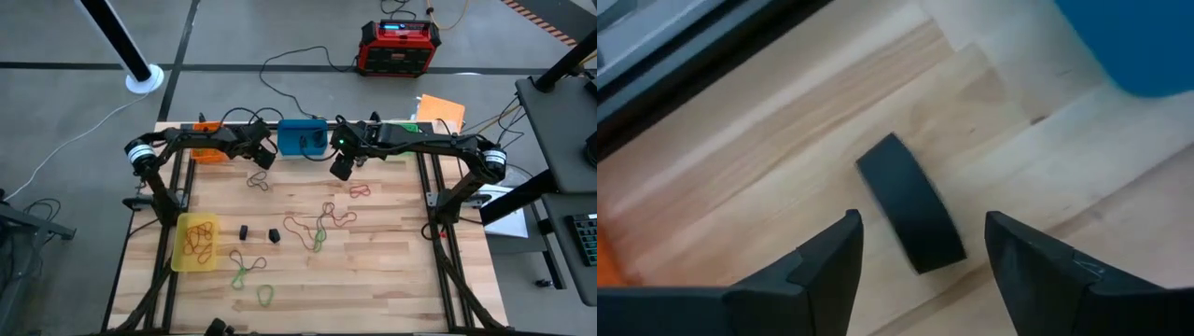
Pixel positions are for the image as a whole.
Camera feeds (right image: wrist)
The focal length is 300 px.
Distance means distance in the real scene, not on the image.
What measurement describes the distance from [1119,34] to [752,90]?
156mm

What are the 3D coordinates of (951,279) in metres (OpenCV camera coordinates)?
(0.022, 0.044, 0.121)

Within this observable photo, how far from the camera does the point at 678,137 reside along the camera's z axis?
14.2 cm

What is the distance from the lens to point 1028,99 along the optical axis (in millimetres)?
123

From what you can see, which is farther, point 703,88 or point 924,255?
point 703,88

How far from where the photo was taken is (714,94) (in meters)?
0.141

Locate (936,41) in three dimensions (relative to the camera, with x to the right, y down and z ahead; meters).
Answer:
(0.016, -0.056, 0.129)

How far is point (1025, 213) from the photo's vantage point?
120 millimetres

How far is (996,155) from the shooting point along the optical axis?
12.3 cm

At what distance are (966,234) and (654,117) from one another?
153 millimetres

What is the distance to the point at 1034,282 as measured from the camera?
0.245ft

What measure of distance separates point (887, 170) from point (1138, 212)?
0.319ft

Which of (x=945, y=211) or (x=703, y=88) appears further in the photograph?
(x=703, y=88)

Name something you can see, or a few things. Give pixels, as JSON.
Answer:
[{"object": "black rubber band", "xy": [911, 215]}]

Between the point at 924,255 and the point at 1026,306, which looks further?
the point at 924,255

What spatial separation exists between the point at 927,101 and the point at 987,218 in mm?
55

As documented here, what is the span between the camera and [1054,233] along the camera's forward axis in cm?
11.8

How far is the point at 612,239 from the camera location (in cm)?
14.2
